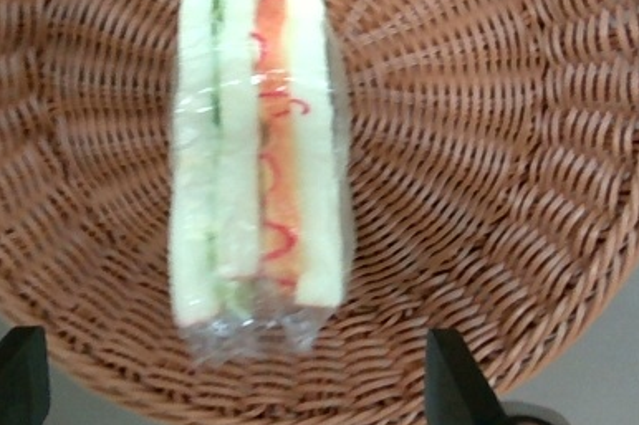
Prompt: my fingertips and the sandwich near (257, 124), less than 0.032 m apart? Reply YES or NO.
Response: NO

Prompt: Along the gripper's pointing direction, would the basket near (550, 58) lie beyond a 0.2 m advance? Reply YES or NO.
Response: NO

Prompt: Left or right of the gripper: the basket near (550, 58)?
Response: right

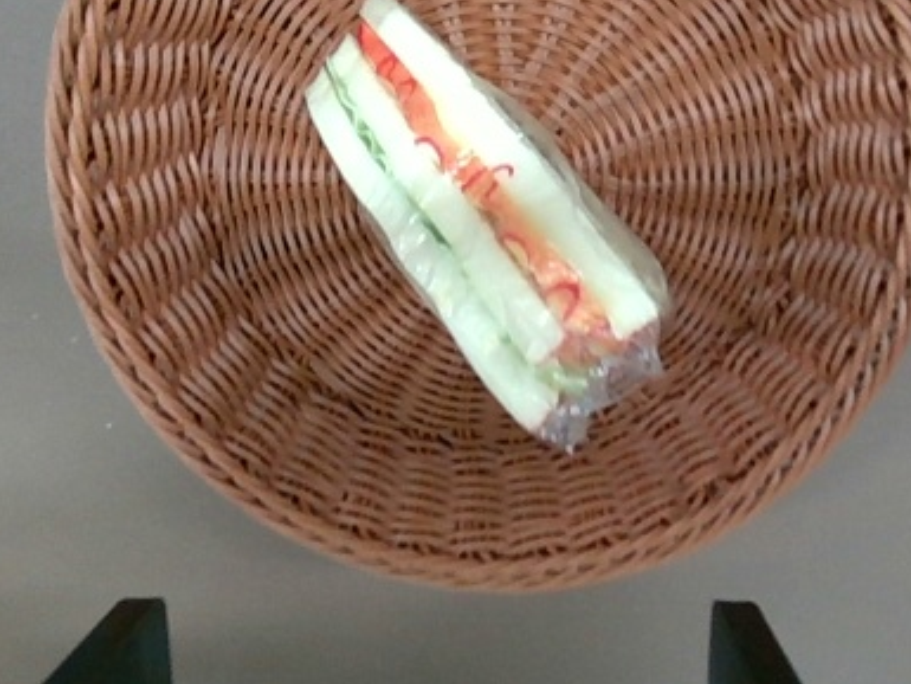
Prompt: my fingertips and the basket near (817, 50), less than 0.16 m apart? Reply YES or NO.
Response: NO

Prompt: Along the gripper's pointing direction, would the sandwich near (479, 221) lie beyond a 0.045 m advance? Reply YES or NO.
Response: YES

